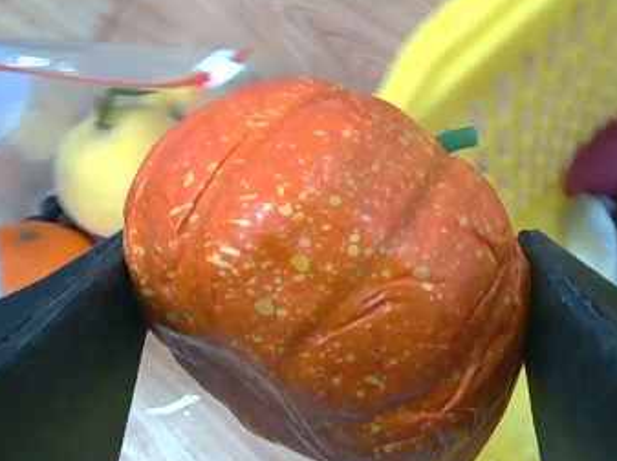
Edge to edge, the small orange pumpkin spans 0.08 metres.
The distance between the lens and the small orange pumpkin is 0.11 metres.
